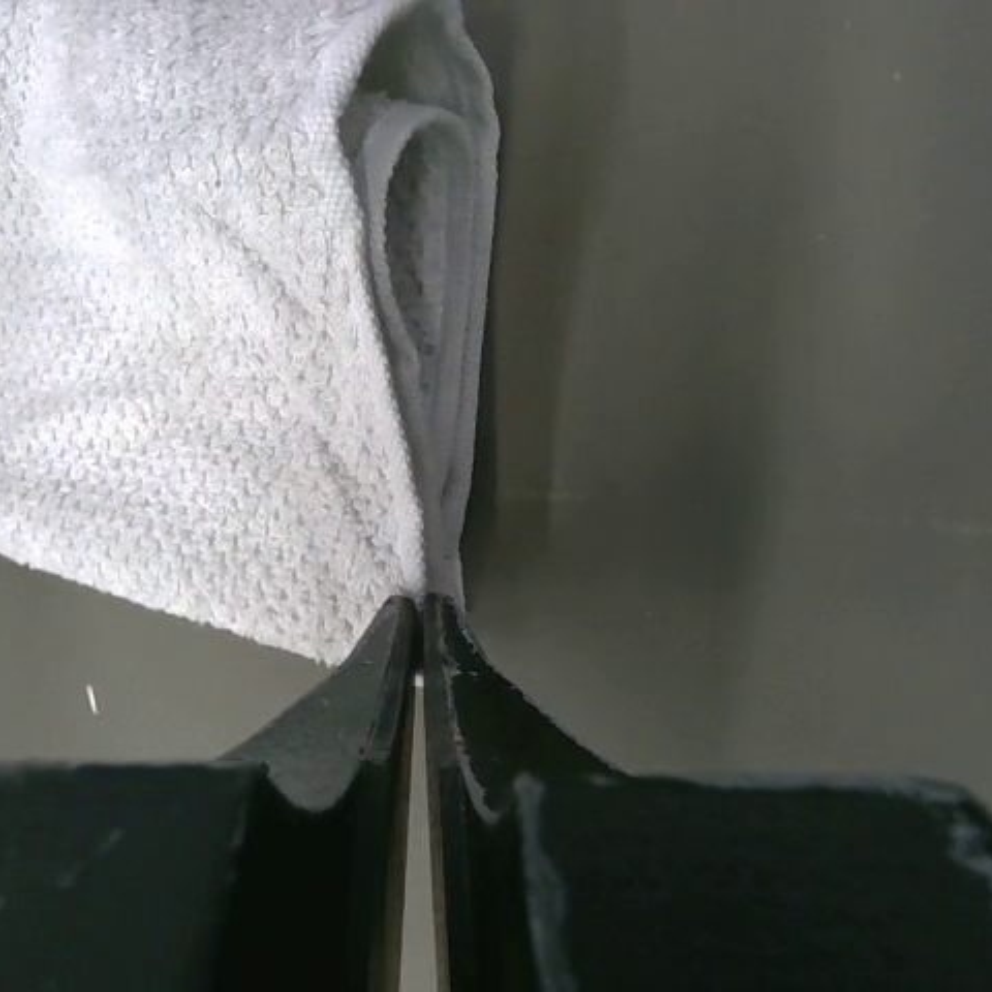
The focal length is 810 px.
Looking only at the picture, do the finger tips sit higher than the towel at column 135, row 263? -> no
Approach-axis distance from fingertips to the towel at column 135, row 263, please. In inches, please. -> approx. 2.4 in
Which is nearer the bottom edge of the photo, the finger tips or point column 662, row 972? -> point column 662, row 972
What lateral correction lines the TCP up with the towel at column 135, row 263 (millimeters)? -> 58 mm left
